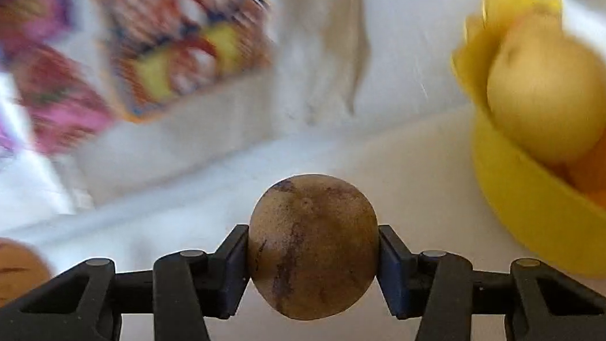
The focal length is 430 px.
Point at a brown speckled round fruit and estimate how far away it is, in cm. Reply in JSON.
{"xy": [313, 238], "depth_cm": 11.4}
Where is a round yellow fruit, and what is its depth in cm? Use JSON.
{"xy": [550, 87], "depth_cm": 14.9}
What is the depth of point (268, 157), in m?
0.28
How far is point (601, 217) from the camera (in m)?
0.14
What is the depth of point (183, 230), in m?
0.26
